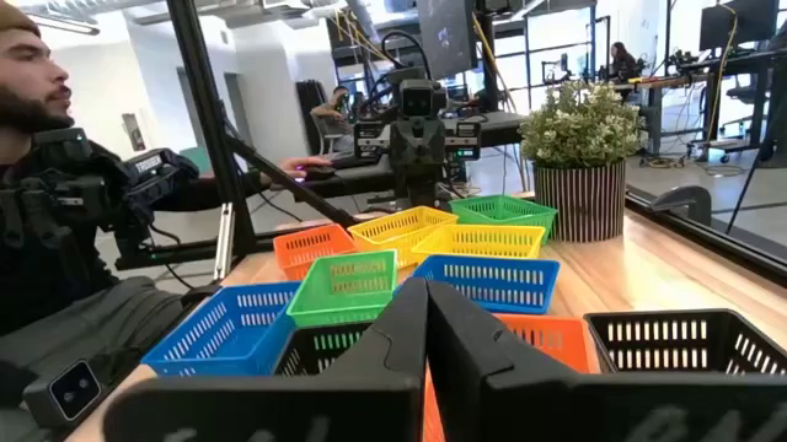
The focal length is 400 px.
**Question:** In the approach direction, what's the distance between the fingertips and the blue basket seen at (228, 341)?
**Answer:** ~12.0 inches

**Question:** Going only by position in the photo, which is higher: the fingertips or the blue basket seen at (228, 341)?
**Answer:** the fingertips

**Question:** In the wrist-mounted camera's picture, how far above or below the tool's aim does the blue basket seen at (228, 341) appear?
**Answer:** down by 9.7 inches

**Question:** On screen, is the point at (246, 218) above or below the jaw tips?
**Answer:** above

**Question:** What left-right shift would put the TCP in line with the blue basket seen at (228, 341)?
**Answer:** left by 8.2 inches

